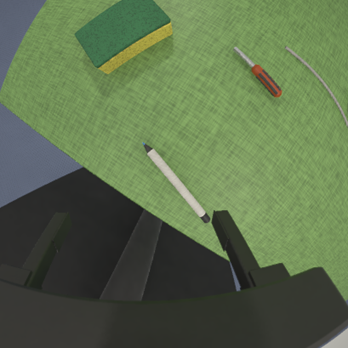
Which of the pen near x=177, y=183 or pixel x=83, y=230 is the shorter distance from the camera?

The pen near x=177, y=183.

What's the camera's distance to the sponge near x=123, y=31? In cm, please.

Roughly 15.2 cm.

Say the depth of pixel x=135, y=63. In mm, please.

Around 193 mm.

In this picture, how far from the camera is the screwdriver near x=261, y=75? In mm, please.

Looks like 176 mm.

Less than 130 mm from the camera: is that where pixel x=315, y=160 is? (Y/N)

N

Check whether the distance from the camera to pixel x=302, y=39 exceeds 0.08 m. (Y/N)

Y

